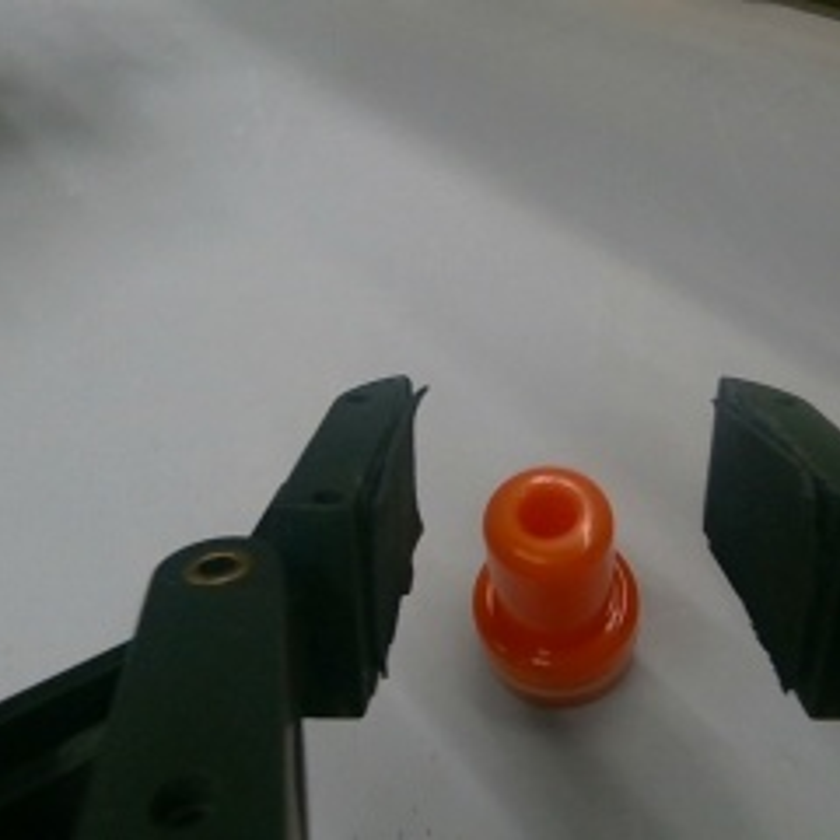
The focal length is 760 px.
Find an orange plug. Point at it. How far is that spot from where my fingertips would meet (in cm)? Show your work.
Where the fingertips would meet: at (562, 464), depth ≈ 11.2 cm
Orange plug: at (558, 586), depth ≈ 10.3 cm
Ahead = object depth − fingertip depth = 10.3 − 11.2 = -0.9 cm
Right of the fingertips ≈ -0.1 cm
Down from the fingertips ≈ 1.6 cm
Distance = √(ahead² + right² + down²) = √((-0.9)² + (-0.1)² + 1.6²) = 1.8 cm
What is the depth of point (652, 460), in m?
0.152
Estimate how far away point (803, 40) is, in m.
0.255
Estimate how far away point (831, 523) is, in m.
0.074
